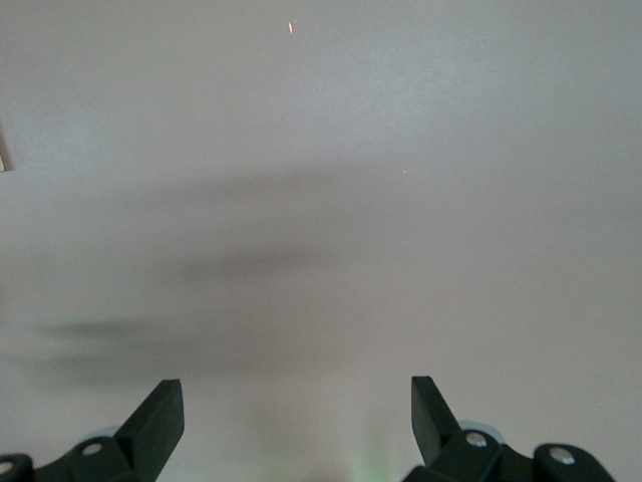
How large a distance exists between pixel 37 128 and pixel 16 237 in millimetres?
167

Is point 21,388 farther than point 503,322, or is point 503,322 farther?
point 21,388

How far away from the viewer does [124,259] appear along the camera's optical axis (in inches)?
22.47

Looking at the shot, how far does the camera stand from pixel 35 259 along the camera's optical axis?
22.61 inches

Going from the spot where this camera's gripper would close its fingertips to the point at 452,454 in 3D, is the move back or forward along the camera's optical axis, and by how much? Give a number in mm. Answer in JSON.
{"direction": "back", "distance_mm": 64}

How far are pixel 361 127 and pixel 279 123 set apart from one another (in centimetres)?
10.9

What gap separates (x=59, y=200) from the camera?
1.801ft

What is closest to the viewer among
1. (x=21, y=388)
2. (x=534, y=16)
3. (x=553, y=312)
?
(x=534, y=16)

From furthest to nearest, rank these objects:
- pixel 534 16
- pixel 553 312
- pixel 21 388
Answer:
pixel 21 388 > pixel 553 312 > pixel 534 16

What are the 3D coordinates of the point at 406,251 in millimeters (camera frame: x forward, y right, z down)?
(555, 119, 13)

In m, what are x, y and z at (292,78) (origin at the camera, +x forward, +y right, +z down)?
(0.498, -0.040, -0.210)

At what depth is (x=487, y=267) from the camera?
0.559 m

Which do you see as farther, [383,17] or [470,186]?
[470,186]

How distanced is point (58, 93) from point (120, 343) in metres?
0.372

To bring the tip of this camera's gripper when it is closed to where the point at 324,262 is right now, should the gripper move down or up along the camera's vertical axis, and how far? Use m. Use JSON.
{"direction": "up", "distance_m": 0.031}

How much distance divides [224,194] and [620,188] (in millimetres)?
542

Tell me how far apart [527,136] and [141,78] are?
510 mm

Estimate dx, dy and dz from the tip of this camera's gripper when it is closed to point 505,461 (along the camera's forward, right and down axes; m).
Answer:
(-0.064, 0.058, -0.003)

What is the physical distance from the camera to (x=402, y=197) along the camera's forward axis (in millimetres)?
535

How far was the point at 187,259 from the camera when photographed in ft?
1.864

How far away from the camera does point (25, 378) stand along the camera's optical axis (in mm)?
630

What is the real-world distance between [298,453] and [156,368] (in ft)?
0.908

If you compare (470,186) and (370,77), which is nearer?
(370,77)

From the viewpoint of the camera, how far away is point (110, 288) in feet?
1.916

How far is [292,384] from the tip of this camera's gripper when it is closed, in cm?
48.8

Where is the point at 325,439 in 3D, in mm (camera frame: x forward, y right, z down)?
(648, 3, 330)

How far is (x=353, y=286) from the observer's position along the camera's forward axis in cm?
57.2
